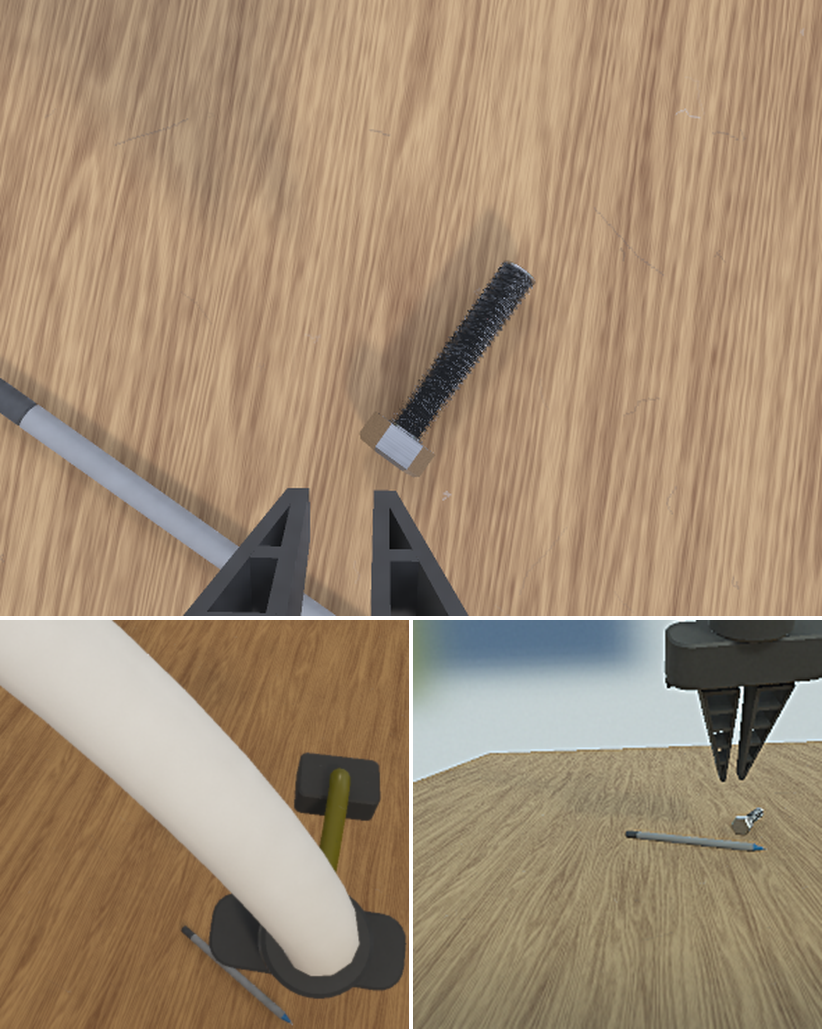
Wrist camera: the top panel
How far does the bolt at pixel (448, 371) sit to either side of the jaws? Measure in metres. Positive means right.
0.028
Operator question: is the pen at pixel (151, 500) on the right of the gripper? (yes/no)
No.
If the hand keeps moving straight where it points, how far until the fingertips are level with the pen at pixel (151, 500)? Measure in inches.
1.8
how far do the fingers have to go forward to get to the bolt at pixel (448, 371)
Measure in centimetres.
6.0
